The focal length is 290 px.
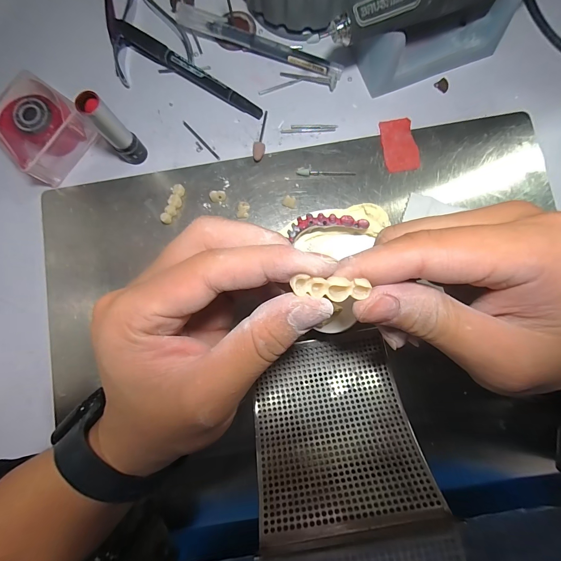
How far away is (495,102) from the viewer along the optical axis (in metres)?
0.24

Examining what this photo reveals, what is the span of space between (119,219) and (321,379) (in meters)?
0.20

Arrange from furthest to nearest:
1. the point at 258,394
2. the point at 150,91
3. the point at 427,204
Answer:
the point at 150,91 > the point at 427,204 > the point at 258,394

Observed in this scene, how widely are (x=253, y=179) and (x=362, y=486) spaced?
22.1 centimetres

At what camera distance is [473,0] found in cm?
20.1

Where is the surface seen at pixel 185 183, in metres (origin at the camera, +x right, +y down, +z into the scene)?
(-0.077, -0.079, 0.233)

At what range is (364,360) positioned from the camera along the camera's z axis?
0.20 meters

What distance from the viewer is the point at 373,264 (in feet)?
0.36

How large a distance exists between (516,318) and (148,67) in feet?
1.03

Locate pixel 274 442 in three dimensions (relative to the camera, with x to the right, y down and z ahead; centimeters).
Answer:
(-0.4, 10.4, 18.5)

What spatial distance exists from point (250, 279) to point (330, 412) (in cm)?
12.9

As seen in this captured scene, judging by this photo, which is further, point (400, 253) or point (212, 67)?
point (212, 67)

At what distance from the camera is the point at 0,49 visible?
0.26m

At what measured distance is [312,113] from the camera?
238 mm

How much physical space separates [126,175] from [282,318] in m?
0.20

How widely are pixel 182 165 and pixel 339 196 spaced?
0.13 meters

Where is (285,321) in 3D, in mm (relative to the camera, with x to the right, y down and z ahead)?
(2, 16, 111)

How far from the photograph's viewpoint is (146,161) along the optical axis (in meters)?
0.24

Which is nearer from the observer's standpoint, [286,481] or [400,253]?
[400,253]

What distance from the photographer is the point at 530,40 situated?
0.24 meters

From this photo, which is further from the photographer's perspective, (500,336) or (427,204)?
(427,204)

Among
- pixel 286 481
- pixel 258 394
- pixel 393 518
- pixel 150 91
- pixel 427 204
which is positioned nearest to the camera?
pixel 393 518

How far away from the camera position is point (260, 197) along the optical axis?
0.23m
